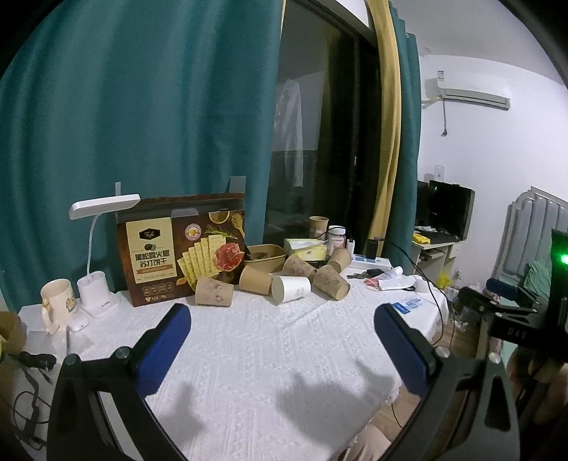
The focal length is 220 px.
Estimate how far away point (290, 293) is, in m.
0.529
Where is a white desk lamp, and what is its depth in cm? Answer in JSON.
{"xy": [97, 285], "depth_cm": 39.7}
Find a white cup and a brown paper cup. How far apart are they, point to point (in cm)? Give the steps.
White cup: pixel (287, 288), depth ≈ 52.3 cm
Brown paper cup: pixel (328, 281), depth ≈ 57.5 cm
Gap in the image plane ≈ 11.4 cm
Depth gap = 57.5 - 52.3 = 5.2 cm
Straight-line distance = √(gap in the image plane² + depth gap²) = √(11.4² + 5.2²) = 12.5 cm
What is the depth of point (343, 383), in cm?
31.1
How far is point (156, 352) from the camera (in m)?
0.066
